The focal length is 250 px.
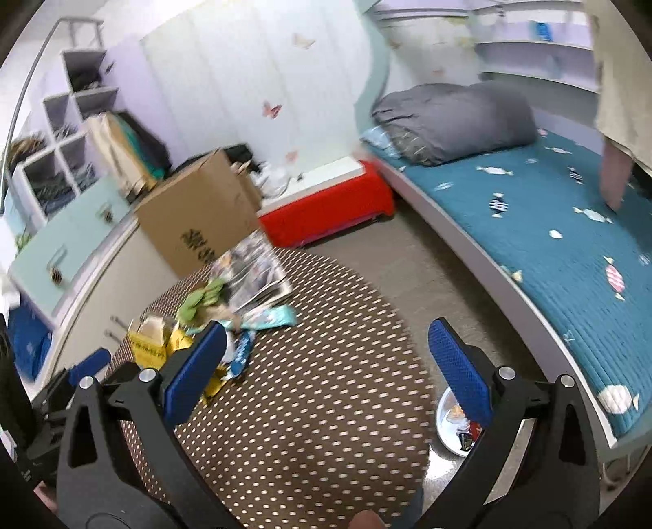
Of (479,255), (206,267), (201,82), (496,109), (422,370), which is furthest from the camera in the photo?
(201,82)

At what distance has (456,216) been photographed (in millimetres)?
789

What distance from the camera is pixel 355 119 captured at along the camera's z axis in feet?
4.994

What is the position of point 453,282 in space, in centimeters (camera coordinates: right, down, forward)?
(58.8, 15.0, 107.0)

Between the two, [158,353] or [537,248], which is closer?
[158,353]

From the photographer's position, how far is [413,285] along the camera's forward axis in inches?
45.16

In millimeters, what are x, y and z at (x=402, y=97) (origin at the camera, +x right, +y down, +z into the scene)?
(455, -934, 1282)

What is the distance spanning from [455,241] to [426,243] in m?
0.514

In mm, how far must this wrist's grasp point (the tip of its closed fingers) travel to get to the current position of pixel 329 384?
133

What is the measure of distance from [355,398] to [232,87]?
169.4cm

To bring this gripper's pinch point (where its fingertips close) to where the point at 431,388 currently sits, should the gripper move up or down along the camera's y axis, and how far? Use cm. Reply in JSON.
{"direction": "down", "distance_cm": 8.7}

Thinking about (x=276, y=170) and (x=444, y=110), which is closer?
(x=444, y=110)

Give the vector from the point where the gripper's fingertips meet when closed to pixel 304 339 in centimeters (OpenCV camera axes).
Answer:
(-2.8, 6.5, 14.6)

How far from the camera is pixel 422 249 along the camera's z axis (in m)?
1.304

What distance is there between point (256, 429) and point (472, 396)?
0.737 feet

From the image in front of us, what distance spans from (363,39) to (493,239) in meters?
1.467

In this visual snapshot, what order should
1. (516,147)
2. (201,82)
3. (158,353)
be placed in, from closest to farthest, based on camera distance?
(158,353)
(516,147)
(201,82)

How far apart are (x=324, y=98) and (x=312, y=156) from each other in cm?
40.8

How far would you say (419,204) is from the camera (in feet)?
3.518

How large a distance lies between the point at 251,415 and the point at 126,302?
0.886 metres

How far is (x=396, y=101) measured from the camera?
50.58 inches

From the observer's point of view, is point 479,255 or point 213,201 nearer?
point 479,255

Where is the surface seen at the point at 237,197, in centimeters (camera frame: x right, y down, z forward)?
(-43.6, -25.6, 114.8)

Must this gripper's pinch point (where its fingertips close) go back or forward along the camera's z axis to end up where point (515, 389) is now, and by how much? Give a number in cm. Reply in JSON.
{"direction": "back", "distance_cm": 7.5}

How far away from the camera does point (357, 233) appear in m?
1.600

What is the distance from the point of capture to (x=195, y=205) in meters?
0.953

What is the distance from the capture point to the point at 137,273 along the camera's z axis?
86.1cm
